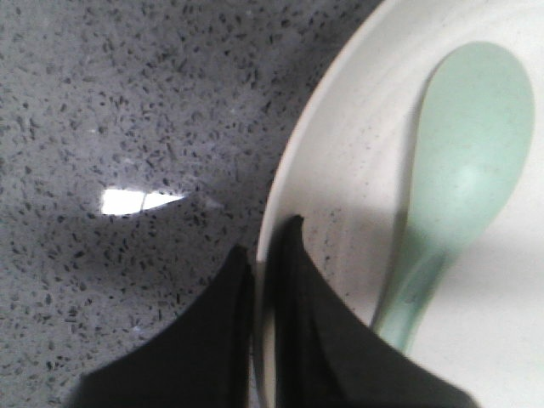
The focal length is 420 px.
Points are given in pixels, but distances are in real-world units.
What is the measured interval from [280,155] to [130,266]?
0.063 meters

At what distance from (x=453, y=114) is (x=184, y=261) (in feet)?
0.340

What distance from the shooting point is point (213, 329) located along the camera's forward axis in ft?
0.250

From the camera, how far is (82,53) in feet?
0.435

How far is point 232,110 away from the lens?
0.451ft

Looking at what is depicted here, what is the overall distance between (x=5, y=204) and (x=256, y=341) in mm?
93

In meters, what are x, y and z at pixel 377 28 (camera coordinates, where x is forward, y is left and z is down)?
(0.121, -0.030, -0.045)

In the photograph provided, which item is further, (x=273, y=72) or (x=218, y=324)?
(x=273, y=72)

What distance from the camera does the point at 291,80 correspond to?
137 mm

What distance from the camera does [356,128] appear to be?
0.455ft

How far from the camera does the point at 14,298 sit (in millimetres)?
141

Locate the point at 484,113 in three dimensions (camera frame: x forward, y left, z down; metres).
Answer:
(0.140, -0.071, -0.024)

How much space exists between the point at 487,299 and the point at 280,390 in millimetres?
95

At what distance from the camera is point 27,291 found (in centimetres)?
14.1

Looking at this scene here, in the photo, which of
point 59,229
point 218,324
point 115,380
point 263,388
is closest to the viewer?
point 115,380

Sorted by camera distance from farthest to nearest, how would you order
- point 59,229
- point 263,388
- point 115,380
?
point 59,229
point 263,388
point 115,380

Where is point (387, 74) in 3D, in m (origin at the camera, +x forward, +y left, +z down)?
(0.134, -0.037, -0.036)

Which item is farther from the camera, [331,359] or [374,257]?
[374,257]

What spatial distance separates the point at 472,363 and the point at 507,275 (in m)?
0.036

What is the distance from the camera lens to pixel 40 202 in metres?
0.138

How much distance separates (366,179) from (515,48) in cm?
6.5

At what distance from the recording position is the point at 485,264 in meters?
0.154

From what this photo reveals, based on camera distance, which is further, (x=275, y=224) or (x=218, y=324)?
(x=275, y=224)
